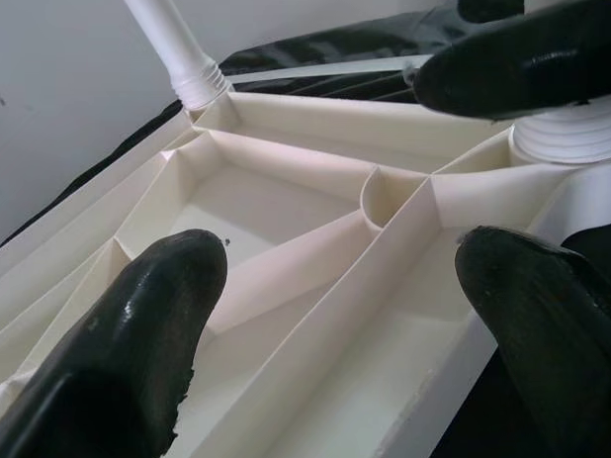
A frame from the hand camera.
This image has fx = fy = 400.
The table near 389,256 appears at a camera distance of 17 centimetres.
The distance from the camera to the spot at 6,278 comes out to 28 centimetres.
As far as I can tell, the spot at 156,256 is 8 centimetres from the camera.
